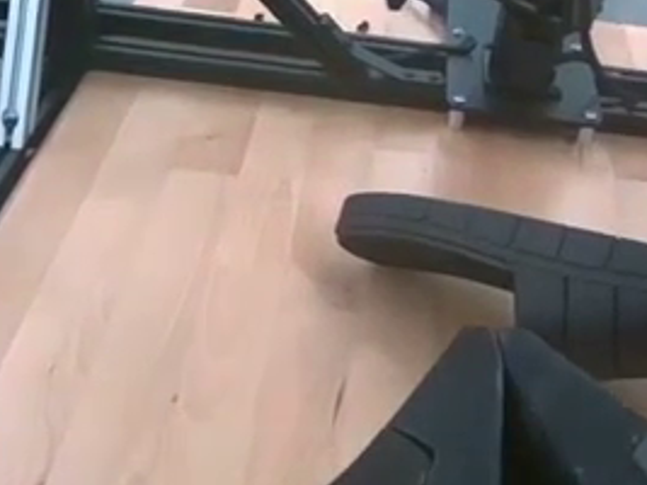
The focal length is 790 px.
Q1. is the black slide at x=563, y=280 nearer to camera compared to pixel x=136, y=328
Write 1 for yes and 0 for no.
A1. 1

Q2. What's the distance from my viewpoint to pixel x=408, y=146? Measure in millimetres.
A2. 612 millimetres

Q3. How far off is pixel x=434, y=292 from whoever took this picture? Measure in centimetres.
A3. 50.3 centimetres

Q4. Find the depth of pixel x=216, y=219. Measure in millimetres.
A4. 546 millimetres

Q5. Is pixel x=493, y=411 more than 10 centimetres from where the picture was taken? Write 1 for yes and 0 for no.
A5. 0

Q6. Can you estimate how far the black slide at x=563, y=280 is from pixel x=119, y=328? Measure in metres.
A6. 0.258 metres

